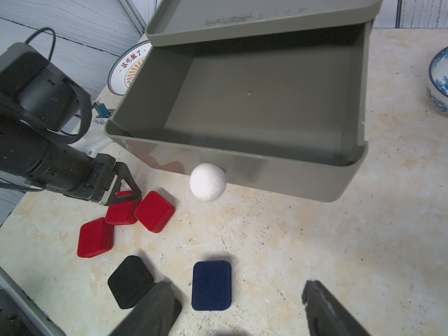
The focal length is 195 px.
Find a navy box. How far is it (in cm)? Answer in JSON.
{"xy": [211, 285], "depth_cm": 26.5}
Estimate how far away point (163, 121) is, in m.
0.22
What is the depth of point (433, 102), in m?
0.28
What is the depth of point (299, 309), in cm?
25.0
